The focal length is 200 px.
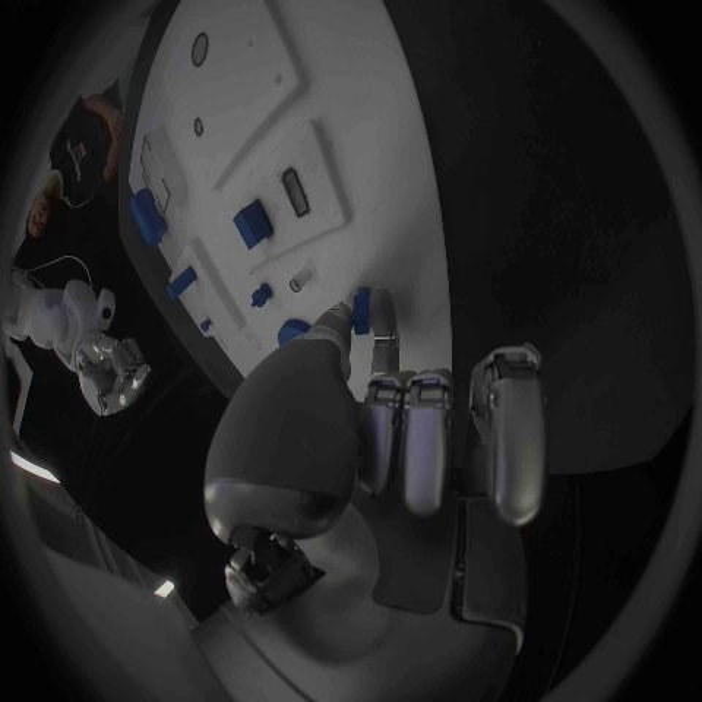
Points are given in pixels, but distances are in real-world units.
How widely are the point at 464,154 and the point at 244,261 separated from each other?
6.85 inches

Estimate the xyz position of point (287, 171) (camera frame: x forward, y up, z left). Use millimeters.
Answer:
(93, 85, 39)

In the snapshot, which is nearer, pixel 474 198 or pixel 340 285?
pixel 474 198

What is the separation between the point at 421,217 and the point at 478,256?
0.124 ft

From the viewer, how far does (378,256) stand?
0.118 meters

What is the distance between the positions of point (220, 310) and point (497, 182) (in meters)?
0.286

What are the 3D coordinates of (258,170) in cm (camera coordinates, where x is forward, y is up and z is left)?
(9.7, 9.3, 6.1)

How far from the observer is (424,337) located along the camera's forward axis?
0.463 ft

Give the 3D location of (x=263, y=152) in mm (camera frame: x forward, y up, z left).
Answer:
(96, 104, 59)

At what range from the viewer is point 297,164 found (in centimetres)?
8.9

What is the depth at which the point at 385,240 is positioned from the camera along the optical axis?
110mm

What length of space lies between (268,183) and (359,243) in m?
0.068

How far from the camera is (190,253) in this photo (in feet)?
0.559

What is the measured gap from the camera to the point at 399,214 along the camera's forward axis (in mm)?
97

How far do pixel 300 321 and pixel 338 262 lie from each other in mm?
72

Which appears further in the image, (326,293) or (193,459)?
(193,459)

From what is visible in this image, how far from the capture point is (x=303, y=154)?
8.5cm

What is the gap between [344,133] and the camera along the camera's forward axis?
0.079m

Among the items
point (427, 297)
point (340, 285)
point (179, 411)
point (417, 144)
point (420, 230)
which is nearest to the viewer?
point (417, 144)

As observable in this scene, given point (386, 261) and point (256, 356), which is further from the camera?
point (256, 356)

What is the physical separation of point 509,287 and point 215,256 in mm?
266

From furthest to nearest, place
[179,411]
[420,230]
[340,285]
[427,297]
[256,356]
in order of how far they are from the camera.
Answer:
1. [179,411]
2. [256,356]
3. [340,285]
4. [427,297]
5. [420,230]

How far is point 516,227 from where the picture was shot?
0.075 metres
